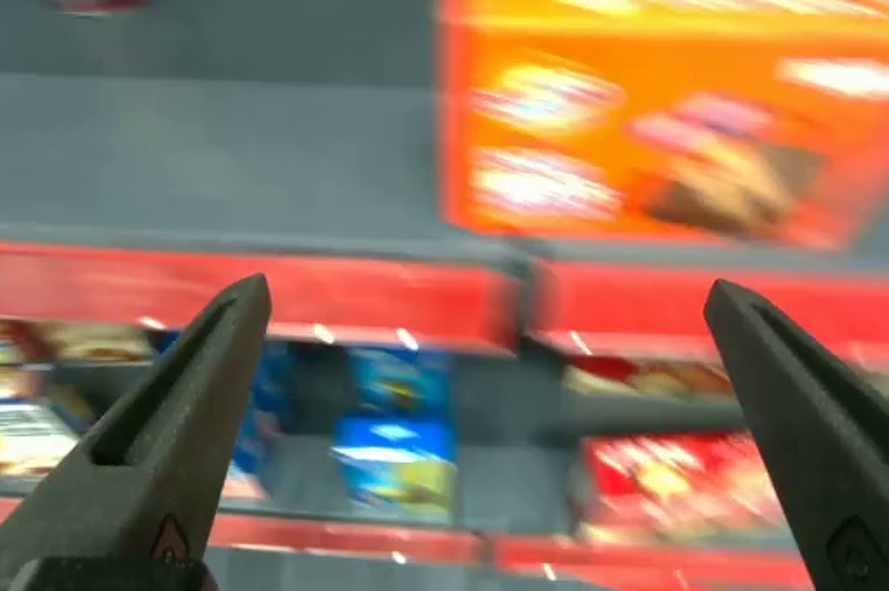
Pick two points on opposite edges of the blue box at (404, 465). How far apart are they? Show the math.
Physical size ≈ 11.0 cm
Edges: (341, 462), (455, 468)
Size in the image = √((455 - 341)² + (468 - 462)²) = 114 px
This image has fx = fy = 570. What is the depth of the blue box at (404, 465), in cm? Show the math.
Distance = focal length · physical size / size in the image = 570 · 11.0 / 114 = 55.0 cm
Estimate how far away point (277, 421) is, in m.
0.665
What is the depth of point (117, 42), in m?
0.408
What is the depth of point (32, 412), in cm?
52.6
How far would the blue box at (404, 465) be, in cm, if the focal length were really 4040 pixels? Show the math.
Distance = focal length · physical size / size in the image = 4040 · 11.0 / 114 = 389.8 cm
